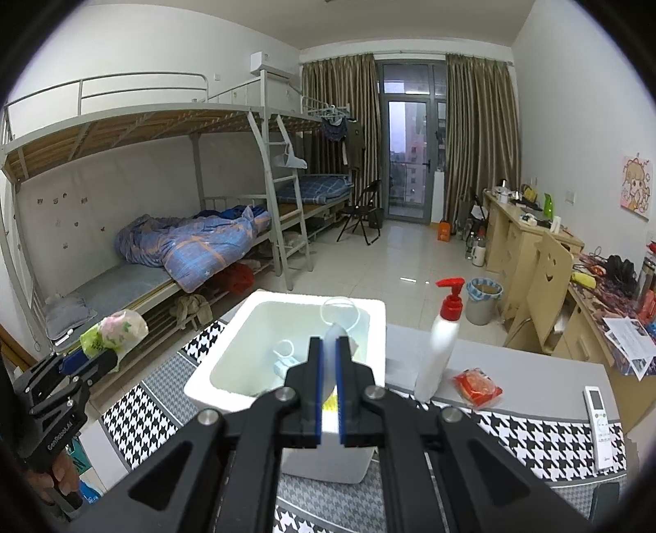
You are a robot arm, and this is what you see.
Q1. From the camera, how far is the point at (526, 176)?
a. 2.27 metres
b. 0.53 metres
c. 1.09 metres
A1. a. 2.27 metres

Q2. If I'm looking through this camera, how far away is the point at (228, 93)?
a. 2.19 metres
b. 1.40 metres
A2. a. 2.19 metres

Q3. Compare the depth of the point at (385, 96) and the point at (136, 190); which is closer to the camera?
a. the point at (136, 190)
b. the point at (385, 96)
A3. a. the point at (136, 190)

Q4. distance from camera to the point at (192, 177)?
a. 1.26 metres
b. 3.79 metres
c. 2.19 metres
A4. c. 2.19 metres

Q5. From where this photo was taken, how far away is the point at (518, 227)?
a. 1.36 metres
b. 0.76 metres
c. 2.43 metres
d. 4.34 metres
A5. a. 1.36 metres

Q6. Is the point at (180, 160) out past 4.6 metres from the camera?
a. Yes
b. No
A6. b. No

